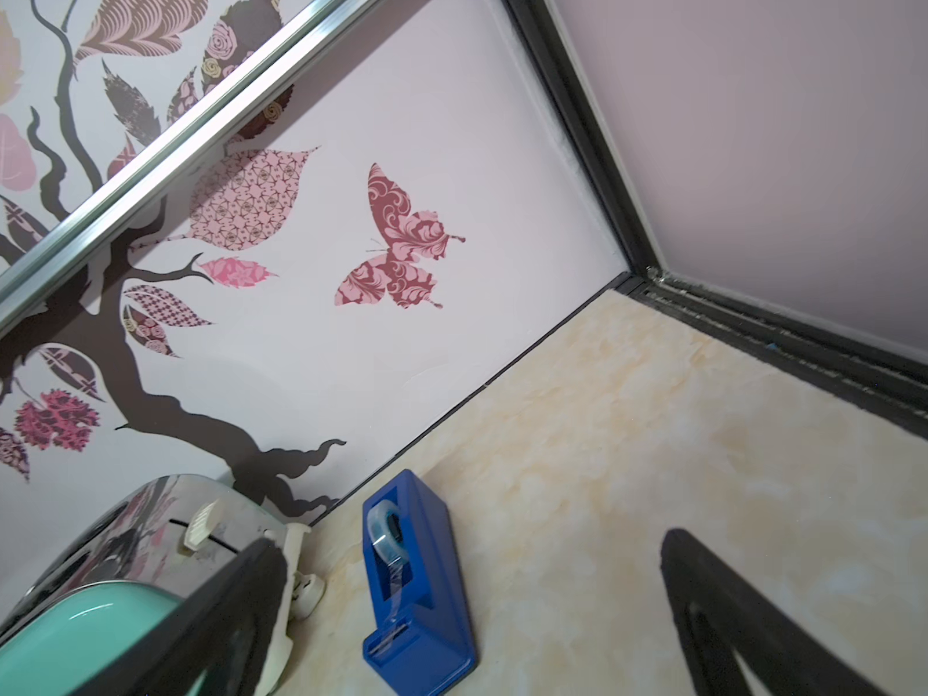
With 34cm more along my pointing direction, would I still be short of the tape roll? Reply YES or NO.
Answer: NO
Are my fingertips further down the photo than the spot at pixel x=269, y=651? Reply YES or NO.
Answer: NO
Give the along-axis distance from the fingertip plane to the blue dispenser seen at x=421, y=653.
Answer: 8.5cm
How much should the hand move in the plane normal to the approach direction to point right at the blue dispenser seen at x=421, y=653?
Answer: left: 3.6cm / down: 21.5cm
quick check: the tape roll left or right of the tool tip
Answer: left
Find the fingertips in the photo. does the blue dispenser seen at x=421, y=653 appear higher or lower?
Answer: lower
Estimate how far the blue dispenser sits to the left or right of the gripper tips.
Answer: left: 3.6cm
